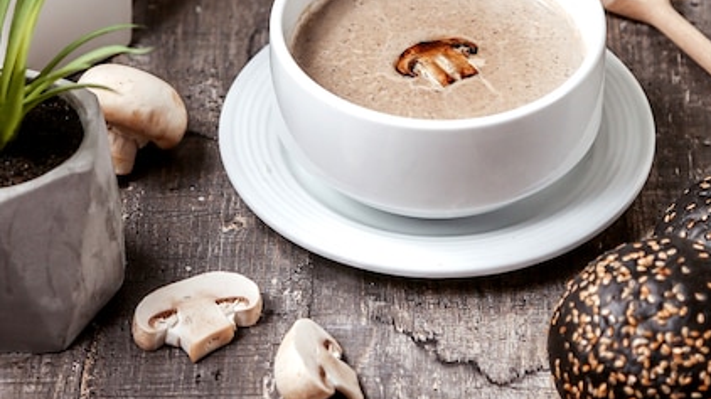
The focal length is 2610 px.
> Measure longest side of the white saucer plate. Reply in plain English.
Approximately 14 centimeters.
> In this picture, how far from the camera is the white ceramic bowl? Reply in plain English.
Maybe 90 centimeters.
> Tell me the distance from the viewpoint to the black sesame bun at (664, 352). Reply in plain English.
86 centimeters, roughly.
